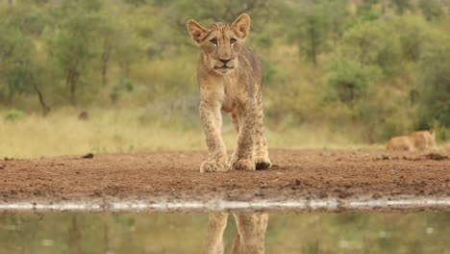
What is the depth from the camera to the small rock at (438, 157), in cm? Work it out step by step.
Opposite edges: (425, 155), (448, 157)
Physical size across the view ≈ 32.5 cm
Size in the image = √((448 - 425)² + (157 - 155)²) = 23 px
Focal length ≈ 1020 px
Distance from the camera = focal length · physical size / size in the image = 1020 · 32.5 / 23 = 1441.3 cm
